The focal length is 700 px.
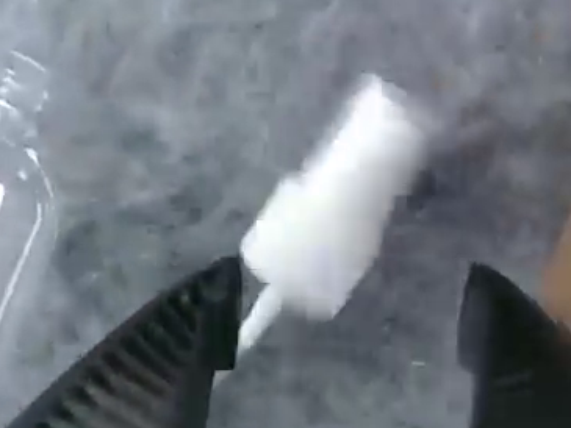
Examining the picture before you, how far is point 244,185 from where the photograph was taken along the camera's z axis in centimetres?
15.9

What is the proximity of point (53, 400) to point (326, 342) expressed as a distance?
7.6 centimetres

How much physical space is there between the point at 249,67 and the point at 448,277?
63mm

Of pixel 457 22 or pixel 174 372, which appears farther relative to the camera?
pixel 457 22

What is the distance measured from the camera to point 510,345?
10.8cm

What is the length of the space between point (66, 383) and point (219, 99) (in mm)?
76

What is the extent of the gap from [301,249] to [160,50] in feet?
0.178

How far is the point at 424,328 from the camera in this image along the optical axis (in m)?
0.156

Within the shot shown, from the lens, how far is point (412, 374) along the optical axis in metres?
0.158

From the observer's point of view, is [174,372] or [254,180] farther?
[254,180]

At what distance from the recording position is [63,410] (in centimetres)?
9.4

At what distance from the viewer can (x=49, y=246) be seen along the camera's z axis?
170mm

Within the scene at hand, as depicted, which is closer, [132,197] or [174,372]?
[174,372]

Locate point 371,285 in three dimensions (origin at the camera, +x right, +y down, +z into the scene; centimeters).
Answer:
(1.9, 1.6, 15.6)

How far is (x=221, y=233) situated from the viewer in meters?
0.162

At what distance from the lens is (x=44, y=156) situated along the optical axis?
6.55 inches

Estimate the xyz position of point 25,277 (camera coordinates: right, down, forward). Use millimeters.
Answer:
(-62, 15, 173)

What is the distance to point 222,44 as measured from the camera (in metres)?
0.154

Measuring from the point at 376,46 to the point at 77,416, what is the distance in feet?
0.309

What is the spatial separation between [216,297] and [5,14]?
0.090 metres

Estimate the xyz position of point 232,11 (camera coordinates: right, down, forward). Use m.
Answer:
(-0.012, -0.044, 0.152)
